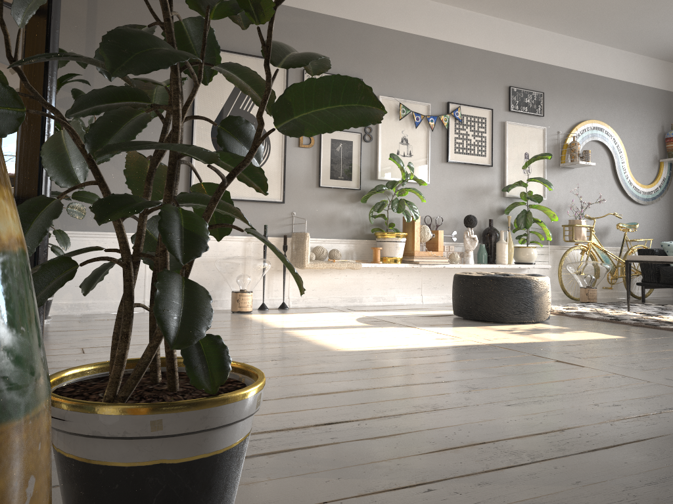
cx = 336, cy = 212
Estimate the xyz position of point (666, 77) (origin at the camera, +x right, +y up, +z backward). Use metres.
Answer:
(4.23, 1.73, -7.44)

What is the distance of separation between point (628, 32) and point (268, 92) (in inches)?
264

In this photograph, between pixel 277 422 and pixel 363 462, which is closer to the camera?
pixel 363 462

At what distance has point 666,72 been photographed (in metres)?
7.44

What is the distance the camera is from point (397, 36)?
5594mm

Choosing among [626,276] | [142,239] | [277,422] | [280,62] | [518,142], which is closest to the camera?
[142,239]

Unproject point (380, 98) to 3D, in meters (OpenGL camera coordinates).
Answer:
(0.41, 1.06, -5.43)

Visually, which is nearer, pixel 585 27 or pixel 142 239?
pixel 142 239

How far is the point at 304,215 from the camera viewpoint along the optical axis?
507 cm

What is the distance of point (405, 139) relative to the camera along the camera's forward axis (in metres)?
5.55

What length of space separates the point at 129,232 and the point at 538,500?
3.79 metres

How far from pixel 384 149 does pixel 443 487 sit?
4346mm

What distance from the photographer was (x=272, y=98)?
44.7 inches

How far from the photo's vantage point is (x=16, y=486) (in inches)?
12.0

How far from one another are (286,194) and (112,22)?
74.8 inches

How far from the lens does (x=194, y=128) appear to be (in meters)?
4.64

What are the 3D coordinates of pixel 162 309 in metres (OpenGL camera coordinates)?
(-0.23, -0.13, -0.76)

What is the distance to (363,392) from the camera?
209 cm

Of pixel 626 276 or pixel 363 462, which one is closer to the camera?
pixel 363 462

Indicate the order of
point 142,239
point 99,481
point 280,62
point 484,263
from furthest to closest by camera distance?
point 484,263 > point 280,62 > point 142,239 > point 99,481

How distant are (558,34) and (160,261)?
6645 millimetres

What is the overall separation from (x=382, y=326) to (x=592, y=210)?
13.0 ft

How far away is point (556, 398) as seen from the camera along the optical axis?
2.06 m
